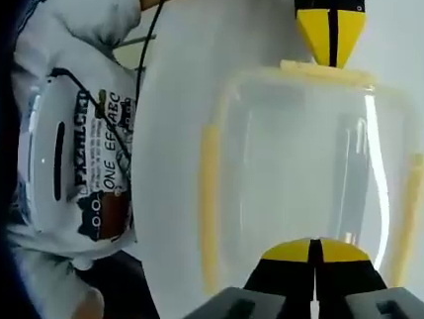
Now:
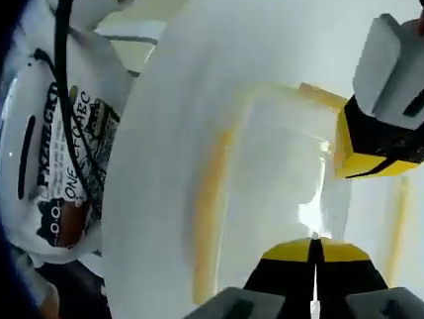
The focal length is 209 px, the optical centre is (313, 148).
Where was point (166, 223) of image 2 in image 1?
[185, 214]
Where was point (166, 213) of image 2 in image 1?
[183, 205]
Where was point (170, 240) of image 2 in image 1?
[190, 229]
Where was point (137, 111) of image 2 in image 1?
[144, 114]
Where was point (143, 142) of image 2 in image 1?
[154, 142]
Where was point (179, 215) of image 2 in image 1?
[195, 205]
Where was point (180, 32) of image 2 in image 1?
[170, 27]
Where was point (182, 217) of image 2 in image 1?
[198, 207]
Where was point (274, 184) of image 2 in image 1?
[282, 165]
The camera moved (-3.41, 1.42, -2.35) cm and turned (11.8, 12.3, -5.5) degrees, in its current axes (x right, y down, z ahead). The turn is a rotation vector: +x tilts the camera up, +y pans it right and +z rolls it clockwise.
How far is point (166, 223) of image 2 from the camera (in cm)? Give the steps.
Same point in image 1: (185, 214)
Lens distortion: too large to triangulate
Depth by eye ≈ 15.5 cm
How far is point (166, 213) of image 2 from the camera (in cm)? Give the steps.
Same point in image 1: (183, 205)
Lens distortion: too large to triangulate
Depth by eye ≈ 15.7 cm
